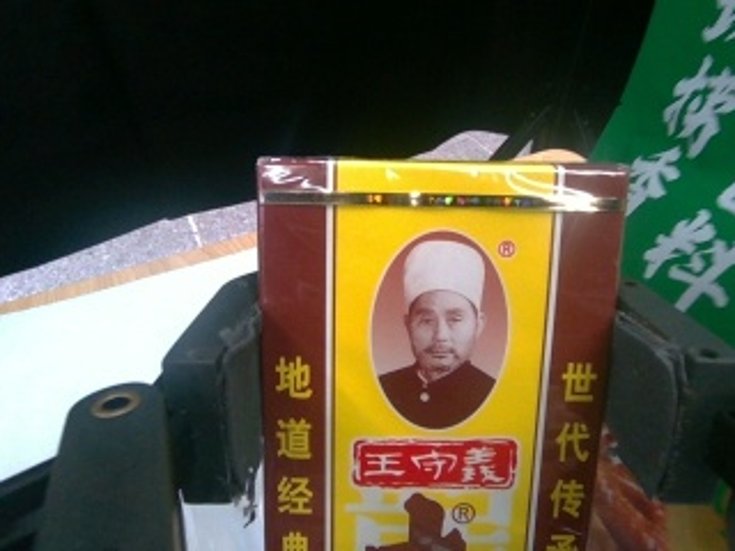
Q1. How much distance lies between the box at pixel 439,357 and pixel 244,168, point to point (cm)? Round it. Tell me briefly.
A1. The distance of the box at pixel 439,357 from pixel 244,168 is about 120 cm.

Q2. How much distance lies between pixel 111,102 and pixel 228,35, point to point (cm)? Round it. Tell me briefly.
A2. The distance of pixel 111,102 from pixel 228,35 is about 26 cm.

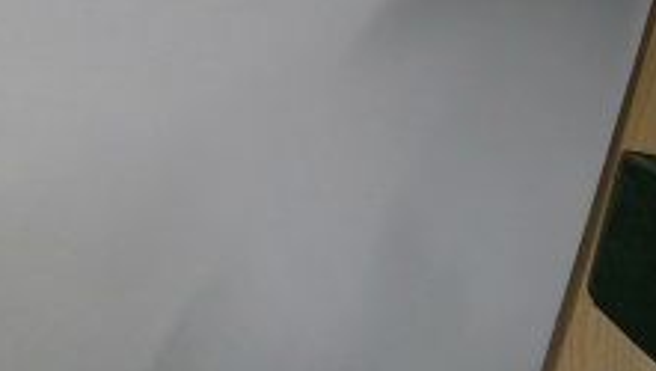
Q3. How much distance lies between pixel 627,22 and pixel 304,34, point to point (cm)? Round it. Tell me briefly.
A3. The distance of pixel 627,22 from pixel 304,34 is about 10 cm.

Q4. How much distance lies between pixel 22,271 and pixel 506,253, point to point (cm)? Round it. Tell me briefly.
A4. The distance of pixel 22,271 from pixel 506,253 is about 12 cm.

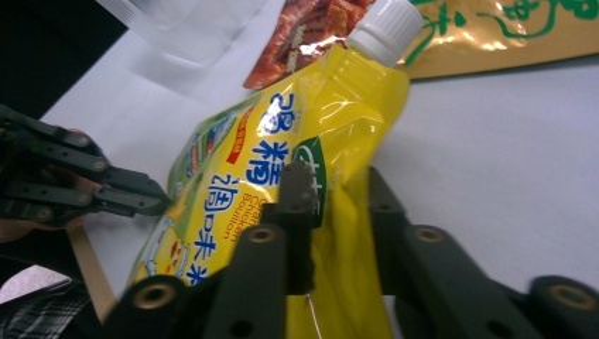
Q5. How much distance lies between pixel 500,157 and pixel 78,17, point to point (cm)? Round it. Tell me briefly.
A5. The distance of pixel 500,157 from pixel 78,17 is about 133 cm.

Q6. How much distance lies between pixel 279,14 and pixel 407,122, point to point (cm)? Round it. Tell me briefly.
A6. The distance of pixel 279,14 from pixel 407,122 is about 17 cm.

